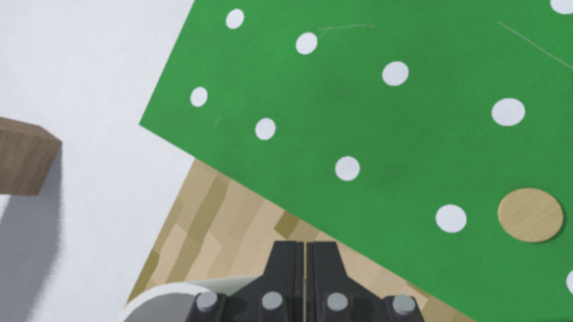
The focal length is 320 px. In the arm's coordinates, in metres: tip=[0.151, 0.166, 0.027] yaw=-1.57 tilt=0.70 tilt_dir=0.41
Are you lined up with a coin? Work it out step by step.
Coin: pixel (530, 215)
Spot straight below the gripper: (349, 241)
Offset right in the picture ≈ 0.080 m
Offset up in the picture ≈ 0.014 m
Picture right, in the arm's axes = (cos(yaw), sin(yaw)) = (cos(-1.57), sin(-1.57)) = (0.001, -1.000)
Picture up, in the arm's axes = (-sin(yaw), cos(yaw)) = (1.000, 0.001)
Move = offset right * picture right + offset up * picture up = 0.080 * (0.001, -1.000) + 0.014 * (1.000, 0.001) = (0.014, -0.080) m
New position = tip + move = (0.151, 0.166) + (0.014, -0.080) = (0.165, 0.086) m
Length of the move = sqrt(0.014^2 + (-0.080)^2) = 0.081 m
Lined up (within 0.02 m)? 0.081 >= 0.02, so no
